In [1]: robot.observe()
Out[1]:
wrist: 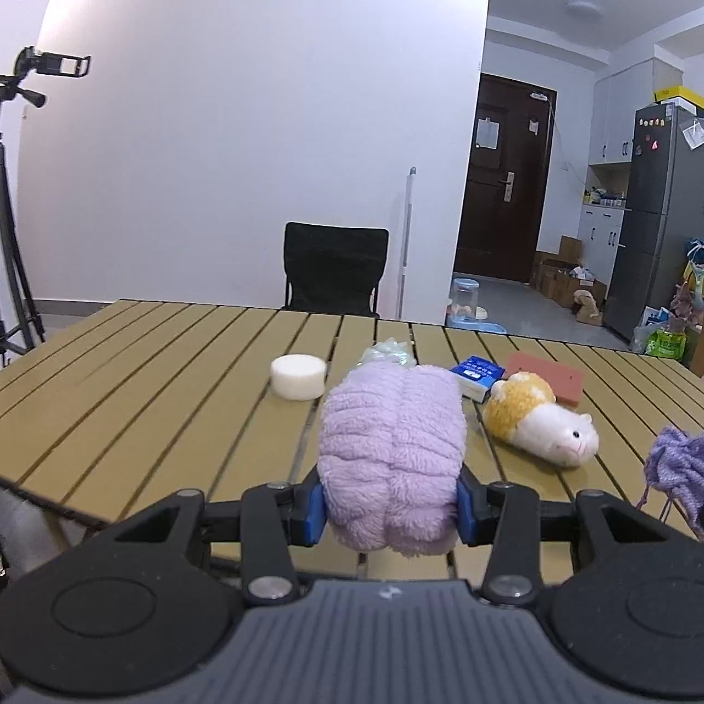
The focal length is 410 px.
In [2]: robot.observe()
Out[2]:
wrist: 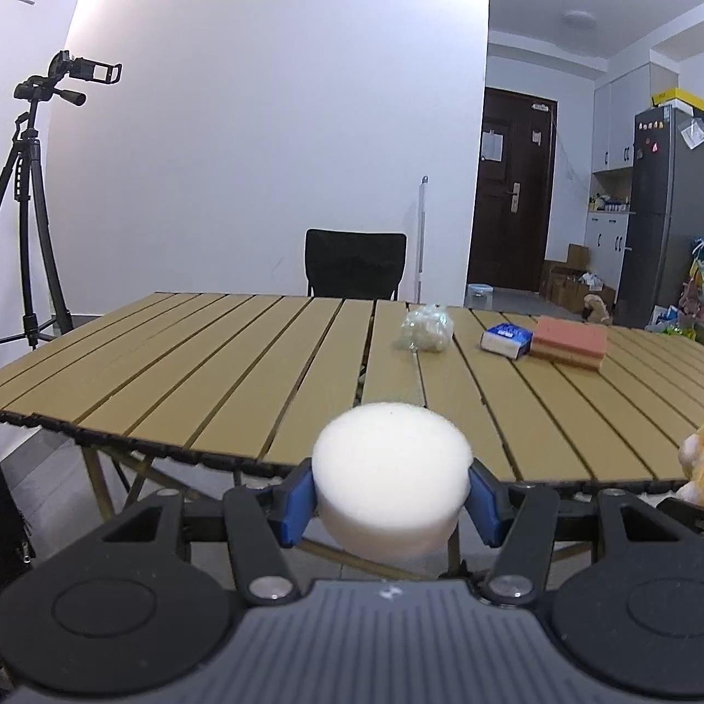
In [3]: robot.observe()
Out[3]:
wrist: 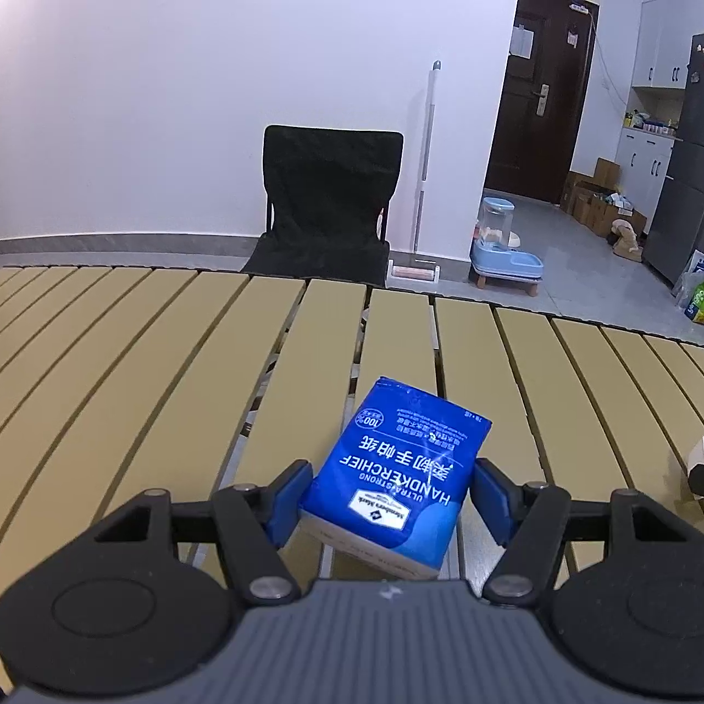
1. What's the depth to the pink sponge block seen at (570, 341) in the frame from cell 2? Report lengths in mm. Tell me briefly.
Looks like 497 mm.
